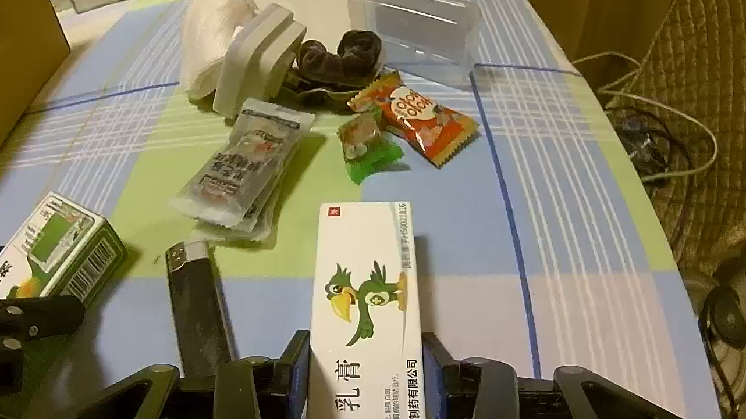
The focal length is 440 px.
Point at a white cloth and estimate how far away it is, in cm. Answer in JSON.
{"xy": [219, 10], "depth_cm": 24.5}
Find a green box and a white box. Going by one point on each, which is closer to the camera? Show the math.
Green box: pixel (67, 248), depth ≈ 17.6 cm
White box: pixel (367, 372), depth ≈ 13.0 cm
Depths: 13.0 < 17.6
Answer: white box
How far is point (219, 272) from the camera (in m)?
0.20
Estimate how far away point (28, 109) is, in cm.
31.4
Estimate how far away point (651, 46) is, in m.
0.64
